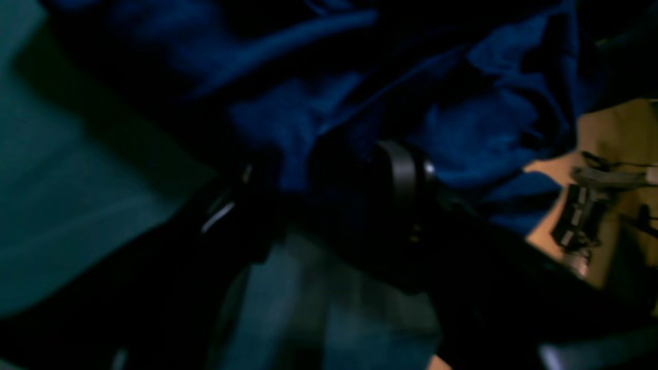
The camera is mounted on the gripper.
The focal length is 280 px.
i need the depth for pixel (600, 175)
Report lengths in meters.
1.594
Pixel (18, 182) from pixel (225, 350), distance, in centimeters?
10.2
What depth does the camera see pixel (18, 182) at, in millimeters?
95
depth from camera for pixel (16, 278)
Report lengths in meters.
0.095
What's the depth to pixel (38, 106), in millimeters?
98
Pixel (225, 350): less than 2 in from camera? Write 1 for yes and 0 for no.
0
